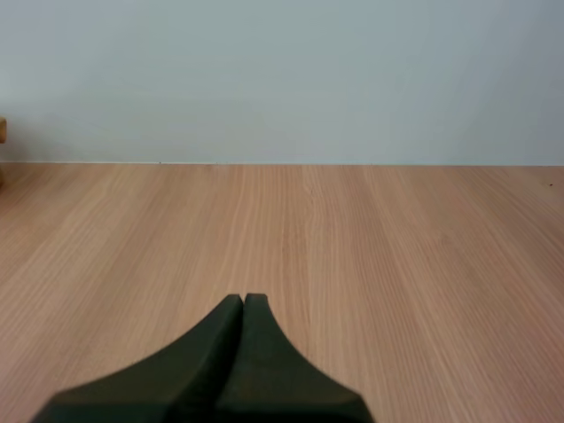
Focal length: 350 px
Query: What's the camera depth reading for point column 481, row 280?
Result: Approximately 0.306 m
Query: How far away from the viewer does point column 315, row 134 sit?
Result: Approximately 0.471 m
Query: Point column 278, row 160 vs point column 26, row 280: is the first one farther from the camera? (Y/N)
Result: Y
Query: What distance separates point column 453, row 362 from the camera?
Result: Approximately 0.240 m
